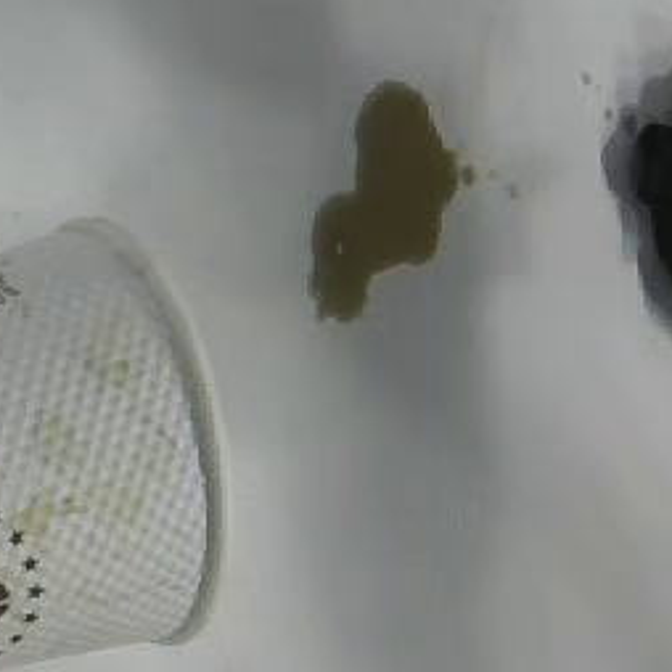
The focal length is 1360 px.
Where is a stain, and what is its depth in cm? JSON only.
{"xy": [377, 228], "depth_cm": 38.4}
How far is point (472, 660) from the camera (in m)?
0.43
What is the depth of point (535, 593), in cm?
44.8
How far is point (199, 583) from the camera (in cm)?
25.2
